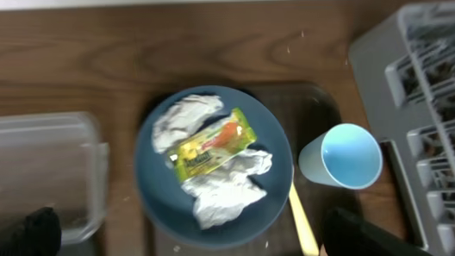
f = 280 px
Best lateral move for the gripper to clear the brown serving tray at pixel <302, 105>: left.
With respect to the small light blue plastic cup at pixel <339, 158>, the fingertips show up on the left side of the frame.
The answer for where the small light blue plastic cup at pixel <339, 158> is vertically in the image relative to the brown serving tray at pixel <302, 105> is down.
